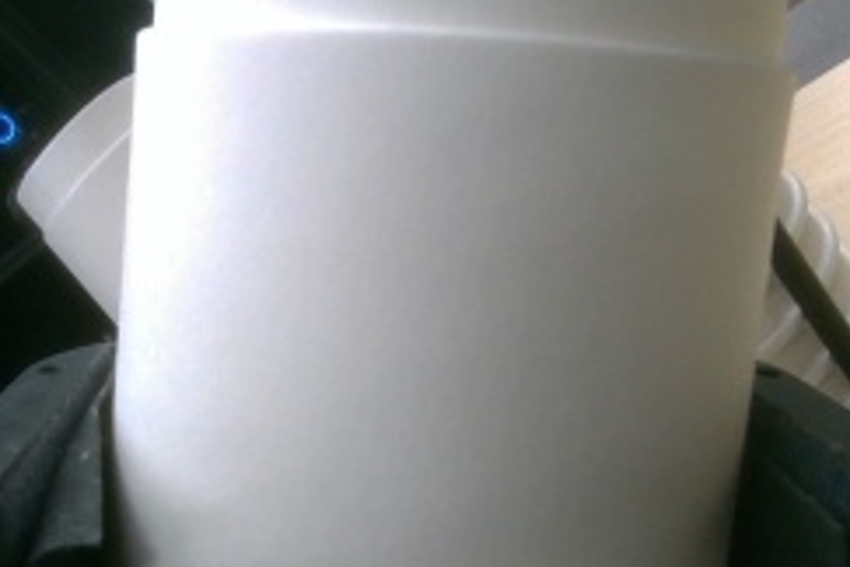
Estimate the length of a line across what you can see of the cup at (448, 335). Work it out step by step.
Real size ≈ 6.1 cm
Edge pixels: (119, 317), (751, 353)
Apparent size = √((751 - 119)² + (353 - 317)²) = 633 px
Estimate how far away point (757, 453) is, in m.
0.079
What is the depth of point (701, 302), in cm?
6.5
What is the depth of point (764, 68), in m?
0.063
